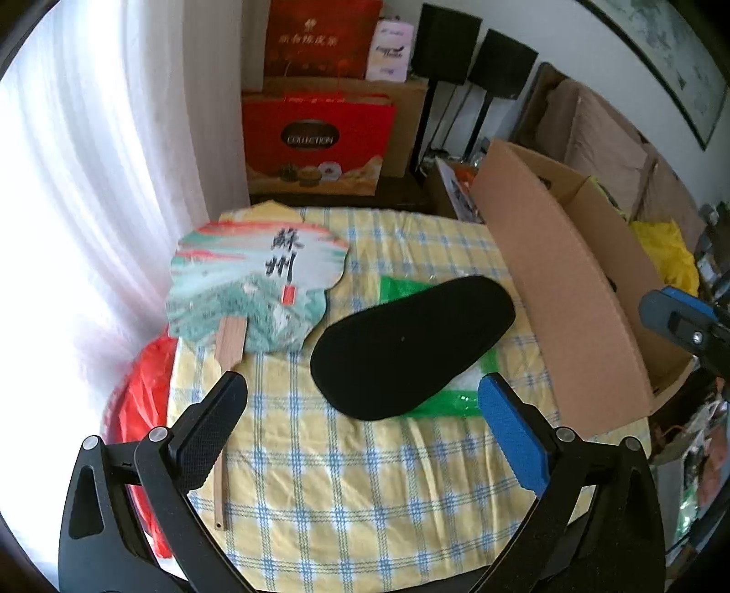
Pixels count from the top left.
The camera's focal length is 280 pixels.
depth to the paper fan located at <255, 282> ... 26 centimeters
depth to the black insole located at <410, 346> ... 23 centimeters
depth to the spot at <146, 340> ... 36 centimeters
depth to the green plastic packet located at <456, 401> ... 22 centimeters
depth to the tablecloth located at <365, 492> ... 17 centimeters
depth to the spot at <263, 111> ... 43 centimeters
